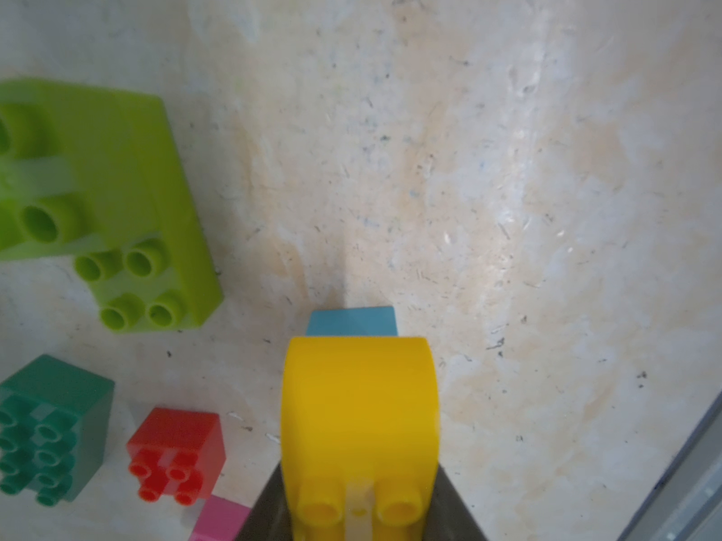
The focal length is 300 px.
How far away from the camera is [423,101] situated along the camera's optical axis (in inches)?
3.43

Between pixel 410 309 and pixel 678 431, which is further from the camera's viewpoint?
pixel 678 431

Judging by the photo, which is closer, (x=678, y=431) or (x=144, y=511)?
(x=678, y=431)

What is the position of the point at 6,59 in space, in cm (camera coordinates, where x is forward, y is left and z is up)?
(8.2, 9.7, 5.4)

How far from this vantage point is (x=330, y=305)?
11.2 cm

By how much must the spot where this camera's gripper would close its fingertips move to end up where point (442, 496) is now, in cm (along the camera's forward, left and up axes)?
(-2.3, -2.2, 0.6)

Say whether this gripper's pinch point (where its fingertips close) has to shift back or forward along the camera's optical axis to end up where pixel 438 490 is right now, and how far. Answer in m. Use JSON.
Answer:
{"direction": "back", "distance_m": 0.022}

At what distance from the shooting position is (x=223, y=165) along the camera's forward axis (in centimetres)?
9.3

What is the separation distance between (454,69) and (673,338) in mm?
123

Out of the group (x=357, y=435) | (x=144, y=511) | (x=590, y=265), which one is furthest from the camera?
(x=144, y=511)

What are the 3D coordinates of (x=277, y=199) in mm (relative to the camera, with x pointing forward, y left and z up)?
(97, 27, 21)

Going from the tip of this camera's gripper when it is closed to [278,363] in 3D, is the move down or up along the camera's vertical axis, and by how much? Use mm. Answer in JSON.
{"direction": "up", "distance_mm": 19}

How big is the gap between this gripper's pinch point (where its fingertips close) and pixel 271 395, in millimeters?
51

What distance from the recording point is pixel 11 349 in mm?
120

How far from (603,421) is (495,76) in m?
0.14

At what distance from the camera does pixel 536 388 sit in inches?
5.00

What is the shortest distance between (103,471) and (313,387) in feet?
0.56

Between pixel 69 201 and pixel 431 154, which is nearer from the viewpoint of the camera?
pixel 69 201

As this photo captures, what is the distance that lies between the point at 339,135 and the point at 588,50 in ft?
0.22

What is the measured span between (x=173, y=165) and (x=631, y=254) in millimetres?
148

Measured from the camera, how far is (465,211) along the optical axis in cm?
9.9

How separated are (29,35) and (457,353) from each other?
0.16m

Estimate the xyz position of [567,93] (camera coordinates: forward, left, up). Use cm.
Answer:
(8.7, -5.6, 4.5)

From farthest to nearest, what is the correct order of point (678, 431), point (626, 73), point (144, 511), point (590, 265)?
point (144, 511) > point (678, 431) > point (590, 265) > point (626, 73)

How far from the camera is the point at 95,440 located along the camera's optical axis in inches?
5.14

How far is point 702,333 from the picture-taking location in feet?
0.38

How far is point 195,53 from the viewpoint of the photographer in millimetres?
82
